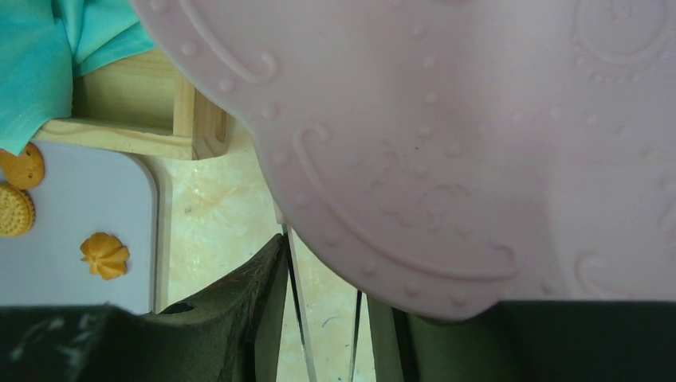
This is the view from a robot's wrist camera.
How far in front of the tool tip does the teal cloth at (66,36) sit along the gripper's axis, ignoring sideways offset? 0.177 metres
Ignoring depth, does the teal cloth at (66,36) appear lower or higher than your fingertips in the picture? Higher
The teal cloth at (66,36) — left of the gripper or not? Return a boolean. True
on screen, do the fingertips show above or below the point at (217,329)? Above
